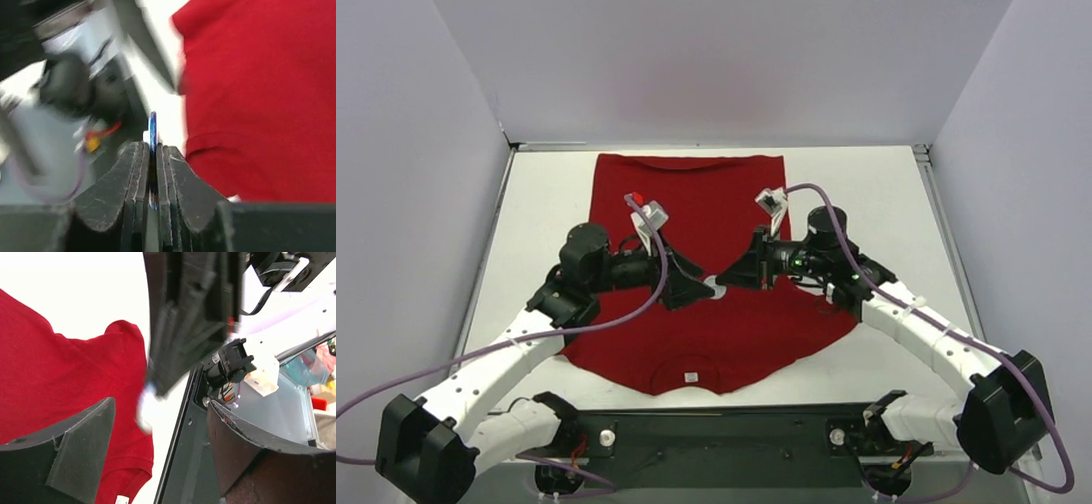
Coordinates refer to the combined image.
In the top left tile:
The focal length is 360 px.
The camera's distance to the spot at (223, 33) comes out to 46.5 cm.
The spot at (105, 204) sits 8.5 cm from the camera.
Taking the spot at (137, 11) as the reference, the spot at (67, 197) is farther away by 45.2 cm.
